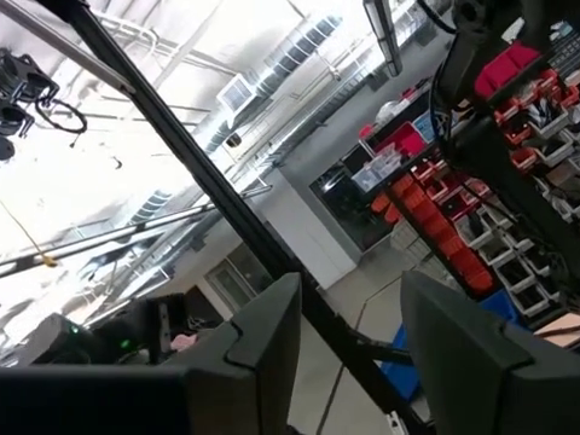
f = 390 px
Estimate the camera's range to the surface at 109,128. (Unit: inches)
131.4 in
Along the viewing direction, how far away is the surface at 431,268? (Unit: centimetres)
303.5 cm
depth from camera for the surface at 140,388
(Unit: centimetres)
3.5 cm
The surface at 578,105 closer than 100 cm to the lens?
nope
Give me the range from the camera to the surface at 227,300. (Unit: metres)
5.667 m
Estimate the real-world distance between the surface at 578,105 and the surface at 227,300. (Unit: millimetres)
4759 mm
